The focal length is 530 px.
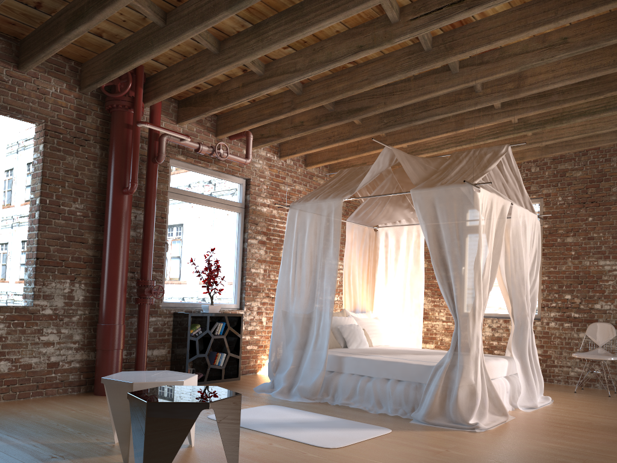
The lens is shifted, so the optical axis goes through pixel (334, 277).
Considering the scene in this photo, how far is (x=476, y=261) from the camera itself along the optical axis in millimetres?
4651

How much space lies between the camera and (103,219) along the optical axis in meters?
5.65

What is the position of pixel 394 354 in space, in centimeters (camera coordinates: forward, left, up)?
(571, -64, -82)

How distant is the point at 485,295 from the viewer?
482 cm

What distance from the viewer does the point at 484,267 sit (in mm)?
4855

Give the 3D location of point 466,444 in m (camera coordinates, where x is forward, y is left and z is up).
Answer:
(3.98, -0.99, -1.25)

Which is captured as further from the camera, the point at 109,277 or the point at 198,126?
the point at 198,126

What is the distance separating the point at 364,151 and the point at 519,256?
2949 millimetres

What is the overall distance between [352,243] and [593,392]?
3.64m

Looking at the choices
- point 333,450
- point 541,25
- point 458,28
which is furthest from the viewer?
point 458,28

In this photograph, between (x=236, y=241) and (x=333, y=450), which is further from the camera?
(x=236, y=241)

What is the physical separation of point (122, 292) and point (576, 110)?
559 centimetres

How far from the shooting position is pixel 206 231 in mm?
6834

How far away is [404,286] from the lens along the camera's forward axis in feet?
23.2

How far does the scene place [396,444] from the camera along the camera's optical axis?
12.8 ft

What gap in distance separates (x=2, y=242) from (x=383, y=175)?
108 ft

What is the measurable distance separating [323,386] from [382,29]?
3419mm

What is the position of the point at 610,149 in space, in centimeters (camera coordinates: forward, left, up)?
(724, -374, 175)

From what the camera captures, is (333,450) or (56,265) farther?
(56,265)

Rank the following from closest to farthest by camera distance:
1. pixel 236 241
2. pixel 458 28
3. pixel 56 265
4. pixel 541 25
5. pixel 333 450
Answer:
pixel 333 450 → pixel 541 25 → pixel 458 28 → pixel 56 265 → pixel 236 241

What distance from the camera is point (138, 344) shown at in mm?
5733

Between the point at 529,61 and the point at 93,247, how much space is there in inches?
185

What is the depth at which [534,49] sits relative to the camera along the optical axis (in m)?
4.95
